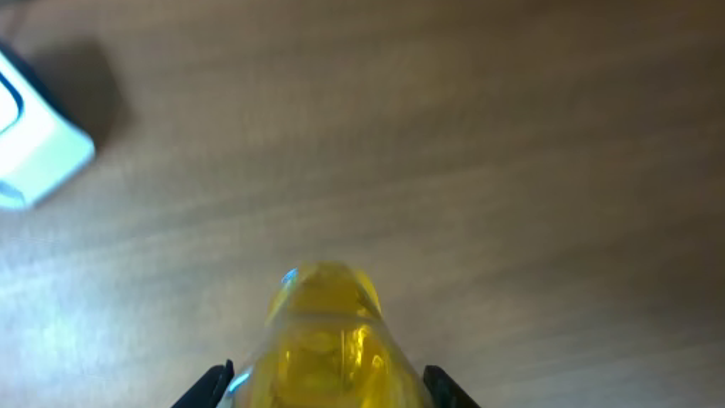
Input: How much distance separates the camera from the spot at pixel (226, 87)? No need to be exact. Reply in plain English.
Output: Roughly 39 cm from the viewpoint.
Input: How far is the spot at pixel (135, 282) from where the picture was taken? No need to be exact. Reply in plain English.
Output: It's 37 cm away.
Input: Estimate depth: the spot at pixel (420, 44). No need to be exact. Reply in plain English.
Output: About 41 cm from the camera.
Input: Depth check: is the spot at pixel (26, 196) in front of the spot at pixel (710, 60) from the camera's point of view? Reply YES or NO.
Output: YES
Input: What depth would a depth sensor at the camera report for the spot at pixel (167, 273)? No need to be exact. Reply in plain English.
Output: Its depth is about 37 cm.
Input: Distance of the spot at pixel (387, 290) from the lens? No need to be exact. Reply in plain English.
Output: The spot at pixel (387, 290) sits about 38 cm away.
